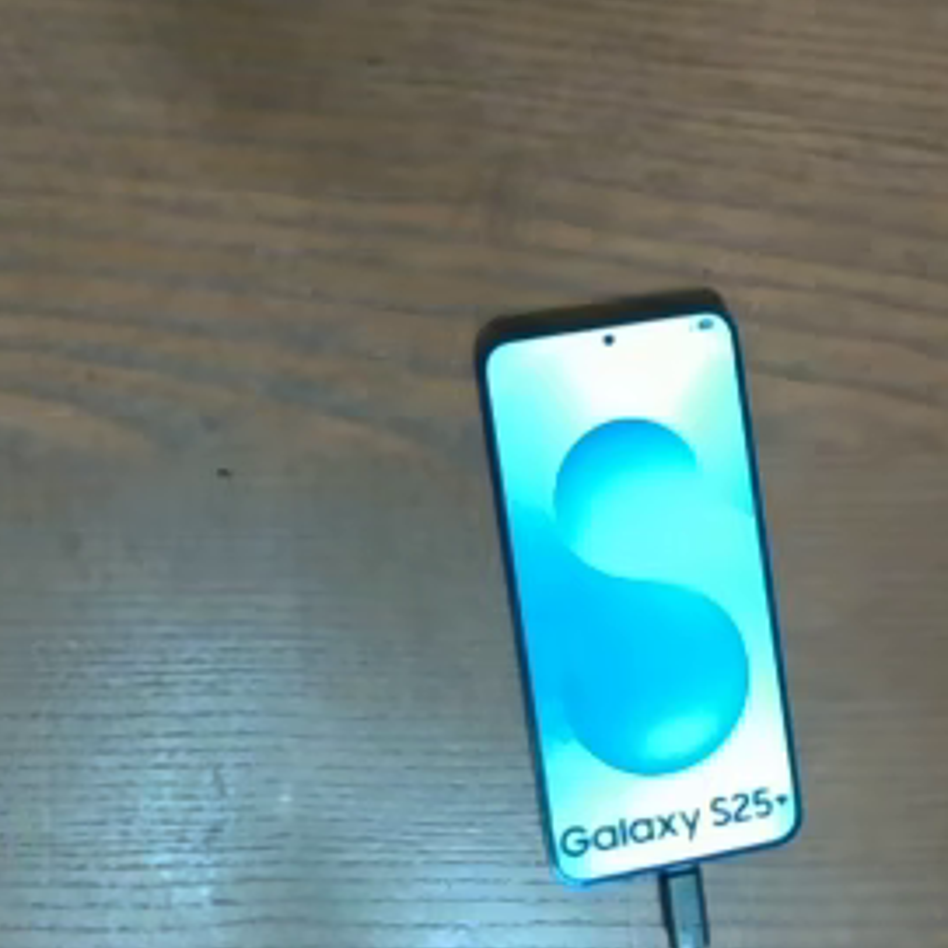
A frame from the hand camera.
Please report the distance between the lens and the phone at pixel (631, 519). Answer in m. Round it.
I'd say 0.32 m.

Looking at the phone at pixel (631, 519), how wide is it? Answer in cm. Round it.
My estimate is 7 cm.

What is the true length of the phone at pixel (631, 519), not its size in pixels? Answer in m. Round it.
Somewhere around 0.16 m.

